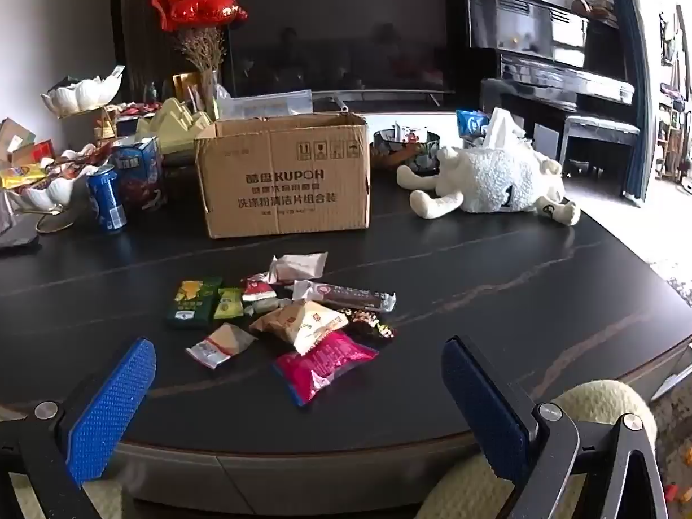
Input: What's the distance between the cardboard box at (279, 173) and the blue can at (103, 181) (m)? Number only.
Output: 0.303
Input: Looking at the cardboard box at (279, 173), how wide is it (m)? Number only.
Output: 0.229
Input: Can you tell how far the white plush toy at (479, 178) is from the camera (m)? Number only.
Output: 0.494
